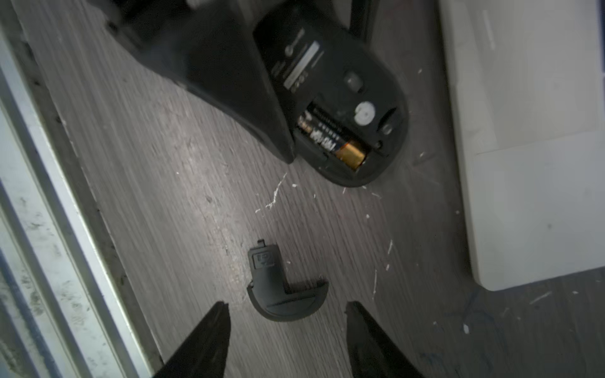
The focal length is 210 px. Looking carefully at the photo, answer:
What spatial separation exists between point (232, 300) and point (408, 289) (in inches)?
4.91

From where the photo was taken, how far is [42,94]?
13.5 centimetres

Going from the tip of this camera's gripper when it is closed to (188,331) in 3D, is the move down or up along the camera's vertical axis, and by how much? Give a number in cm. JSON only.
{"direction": "down", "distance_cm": 4.2}

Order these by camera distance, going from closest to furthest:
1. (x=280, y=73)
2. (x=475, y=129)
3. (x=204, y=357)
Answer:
(x=204, y=357) < (x=280, y=73) < (x=475, y=129)

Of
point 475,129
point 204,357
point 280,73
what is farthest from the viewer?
point 475,129

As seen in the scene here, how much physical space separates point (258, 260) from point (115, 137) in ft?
0.40

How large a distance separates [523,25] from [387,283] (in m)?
0.18

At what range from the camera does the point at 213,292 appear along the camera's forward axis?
147 millimetres

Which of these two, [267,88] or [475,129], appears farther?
[475,129]

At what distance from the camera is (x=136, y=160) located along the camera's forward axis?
140 mm

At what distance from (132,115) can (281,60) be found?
10.4 cm

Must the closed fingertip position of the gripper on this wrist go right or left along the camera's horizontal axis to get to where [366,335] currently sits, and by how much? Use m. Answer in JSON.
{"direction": "right", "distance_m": 0.025}

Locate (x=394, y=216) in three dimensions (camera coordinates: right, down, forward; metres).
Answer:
(0.071, 0.017, 0.146)

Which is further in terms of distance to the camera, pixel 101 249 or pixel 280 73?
pixel 101 249

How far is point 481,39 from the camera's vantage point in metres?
0.13

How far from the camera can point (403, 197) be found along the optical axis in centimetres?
14.5

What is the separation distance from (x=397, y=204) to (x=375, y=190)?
0.02 meters

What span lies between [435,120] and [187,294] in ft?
0.66

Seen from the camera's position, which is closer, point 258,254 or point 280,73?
point 280,73

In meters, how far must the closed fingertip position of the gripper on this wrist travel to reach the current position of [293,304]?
0.05

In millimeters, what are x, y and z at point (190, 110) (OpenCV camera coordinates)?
(-65, -49, 138)

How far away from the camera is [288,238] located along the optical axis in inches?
5.72

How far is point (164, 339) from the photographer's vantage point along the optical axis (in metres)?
0.15

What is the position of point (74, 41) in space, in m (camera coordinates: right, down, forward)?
(-0.136, -0.088, 0.133)

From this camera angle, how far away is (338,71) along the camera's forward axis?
10.8 cm

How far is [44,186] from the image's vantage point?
0.14 meters

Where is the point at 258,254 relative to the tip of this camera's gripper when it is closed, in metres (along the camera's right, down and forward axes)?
(-0.023, -0.010, 0.050)
